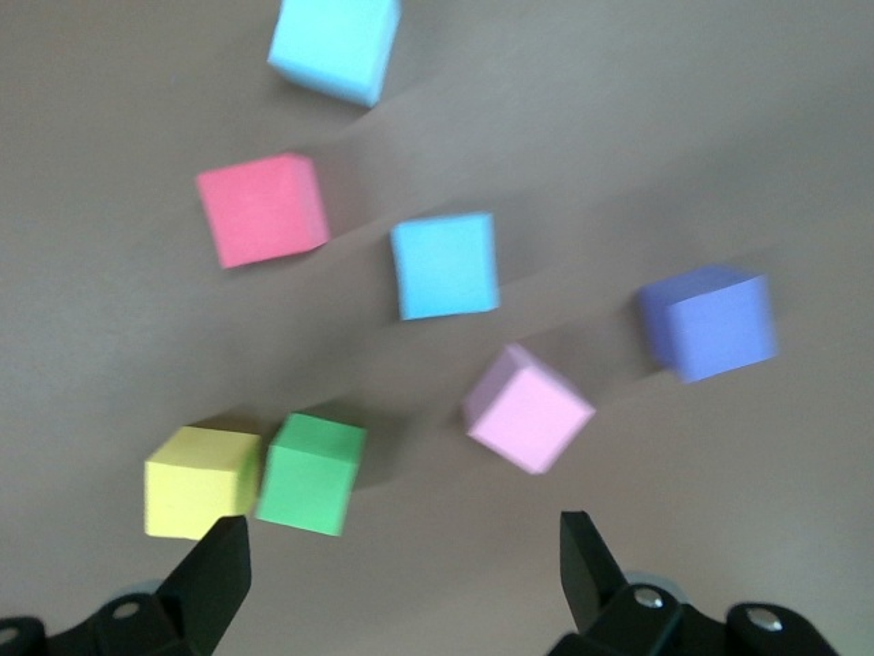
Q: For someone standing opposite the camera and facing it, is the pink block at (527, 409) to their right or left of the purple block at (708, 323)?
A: right
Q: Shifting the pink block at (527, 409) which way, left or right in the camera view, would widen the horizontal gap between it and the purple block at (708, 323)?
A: left
